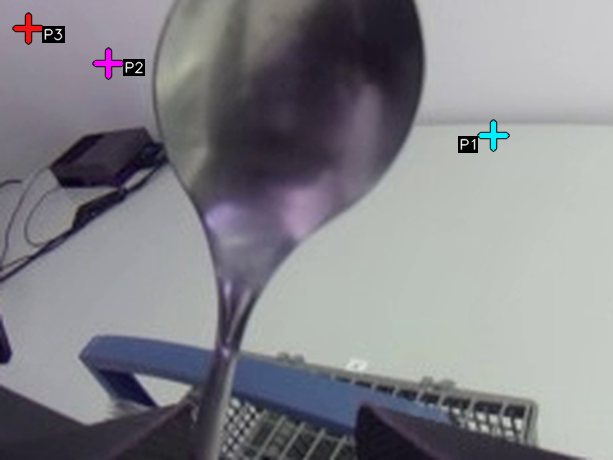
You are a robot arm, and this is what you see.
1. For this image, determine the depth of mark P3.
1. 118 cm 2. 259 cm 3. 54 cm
1
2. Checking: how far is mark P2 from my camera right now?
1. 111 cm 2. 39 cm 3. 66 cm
1
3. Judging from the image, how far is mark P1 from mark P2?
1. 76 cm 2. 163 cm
1
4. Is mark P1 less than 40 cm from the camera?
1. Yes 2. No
2
